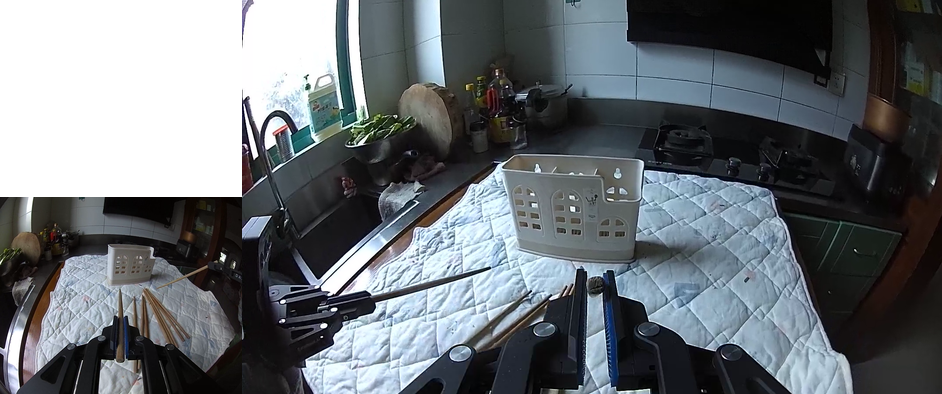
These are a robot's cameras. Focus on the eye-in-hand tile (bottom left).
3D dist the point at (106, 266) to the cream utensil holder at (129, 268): 19.3 cm
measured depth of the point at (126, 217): 89.1 cm
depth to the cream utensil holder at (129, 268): 34.6 cm
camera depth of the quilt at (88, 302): 29.2 cm
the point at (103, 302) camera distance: 29.9 cm
